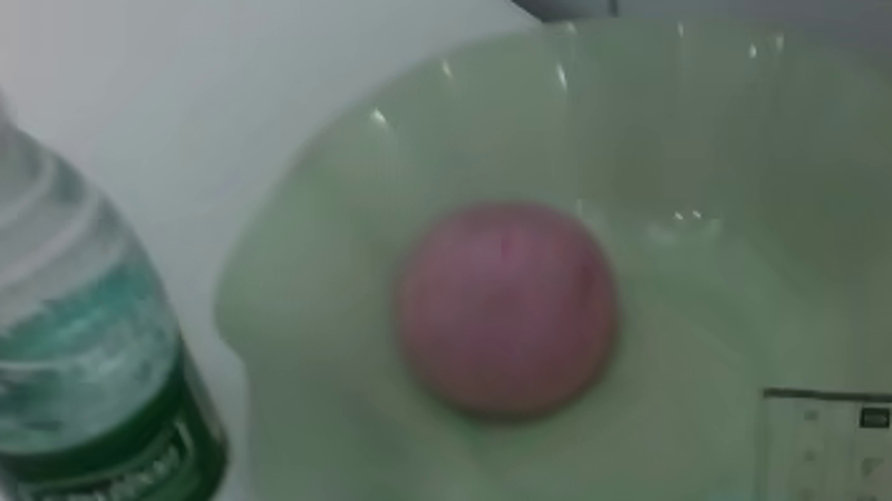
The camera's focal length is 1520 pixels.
To grasp the pink peach at pixel <507, 310>, the gripper must open about 6 cm.
Seen from the camera, the pink peach at pixel <507, 310> lies at a depth of 42 cm.
